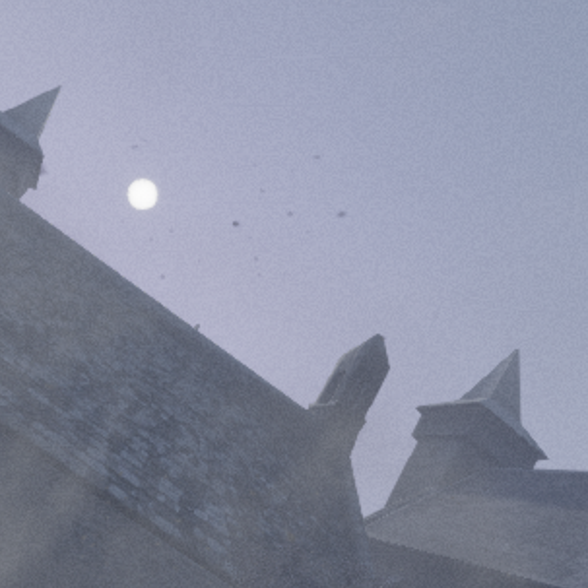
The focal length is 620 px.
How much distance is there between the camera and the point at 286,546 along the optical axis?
14917 millimetres

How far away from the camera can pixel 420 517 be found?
25801mm

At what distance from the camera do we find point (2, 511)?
1147 centimetres

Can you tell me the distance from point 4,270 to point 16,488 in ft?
21.3

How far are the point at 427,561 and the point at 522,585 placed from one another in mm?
4058

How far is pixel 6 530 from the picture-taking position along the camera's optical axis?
37.5ft

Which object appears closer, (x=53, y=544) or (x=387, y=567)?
(x=53, y=544)

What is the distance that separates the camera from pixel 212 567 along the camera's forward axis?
42.6ft

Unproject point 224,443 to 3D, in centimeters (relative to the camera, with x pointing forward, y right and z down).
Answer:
(1684, -200, 415)

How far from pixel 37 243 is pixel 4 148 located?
14.7m

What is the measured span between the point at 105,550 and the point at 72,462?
1939 mm

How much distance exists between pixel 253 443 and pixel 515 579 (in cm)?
812

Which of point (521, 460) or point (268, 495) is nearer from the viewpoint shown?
point (268, 495)

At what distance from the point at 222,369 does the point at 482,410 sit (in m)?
14.9

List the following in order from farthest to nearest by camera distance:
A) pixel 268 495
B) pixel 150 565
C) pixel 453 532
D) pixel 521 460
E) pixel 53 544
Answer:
pixel 521 460 → pixel 453 532 → pixel 268 495 → pixel 150 565 → pixel 53 544

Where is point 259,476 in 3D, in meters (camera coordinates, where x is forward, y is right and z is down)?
(16.82, -1.04, 5.02)

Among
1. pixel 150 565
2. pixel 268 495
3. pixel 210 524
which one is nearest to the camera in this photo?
pixel 150 565

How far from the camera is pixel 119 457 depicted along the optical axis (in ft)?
44.0

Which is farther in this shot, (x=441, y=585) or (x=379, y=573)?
(x=379, y=573)

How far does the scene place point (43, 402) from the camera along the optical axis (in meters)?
13.0

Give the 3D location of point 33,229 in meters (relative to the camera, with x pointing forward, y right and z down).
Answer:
(18.82, -8.34, -2.02)

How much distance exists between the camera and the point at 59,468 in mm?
12000

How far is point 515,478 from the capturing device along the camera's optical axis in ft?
89.1
